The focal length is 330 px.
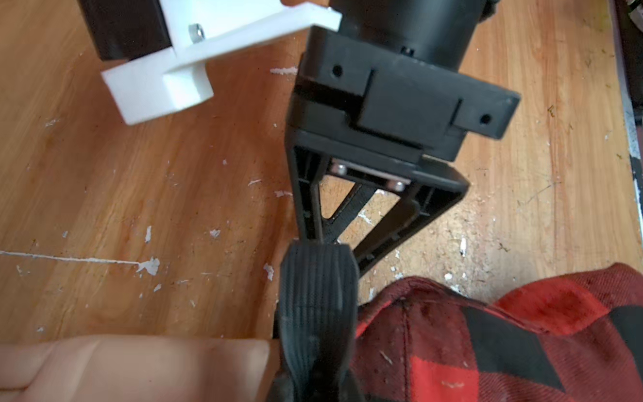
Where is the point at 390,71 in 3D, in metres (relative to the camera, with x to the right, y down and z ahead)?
(0.020, -0.036, 0.097)

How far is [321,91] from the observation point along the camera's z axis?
108 millimetres

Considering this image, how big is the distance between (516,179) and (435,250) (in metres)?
0.091

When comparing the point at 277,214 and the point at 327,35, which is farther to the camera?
the point at 277,214

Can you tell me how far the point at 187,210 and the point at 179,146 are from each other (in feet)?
0.158

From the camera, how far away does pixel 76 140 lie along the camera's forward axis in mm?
234

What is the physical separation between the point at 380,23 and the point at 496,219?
191 mm

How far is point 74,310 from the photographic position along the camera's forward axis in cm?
19.7

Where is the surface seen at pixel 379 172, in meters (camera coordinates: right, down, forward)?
(0.021, -0.010, 0.117)

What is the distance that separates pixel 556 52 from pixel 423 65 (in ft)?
0.987

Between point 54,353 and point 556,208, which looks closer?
point 54,353

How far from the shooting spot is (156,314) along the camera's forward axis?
201mm

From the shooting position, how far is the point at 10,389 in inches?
5.25

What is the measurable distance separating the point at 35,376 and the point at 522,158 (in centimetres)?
32.9

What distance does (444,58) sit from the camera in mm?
112

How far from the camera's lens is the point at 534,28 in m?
0.318

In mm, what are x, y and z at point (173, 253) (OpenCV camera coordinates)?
(-98, 33, 215)

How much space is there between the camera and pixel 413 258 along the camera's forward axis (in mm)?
231

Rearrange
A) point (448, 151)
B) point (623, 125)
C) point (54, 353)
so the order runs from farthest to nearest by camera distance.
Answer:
point (623, 125) > point (54, 353) > point (448, 151)

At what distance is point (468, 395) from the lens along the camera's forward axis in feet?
0.457

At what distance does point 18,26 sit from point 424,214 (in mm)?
345

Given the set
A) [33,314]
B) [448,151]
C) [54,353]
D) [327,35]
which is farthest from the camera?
[33,314]

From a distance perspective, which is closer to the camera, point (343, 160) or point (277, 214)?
point (343, 160)
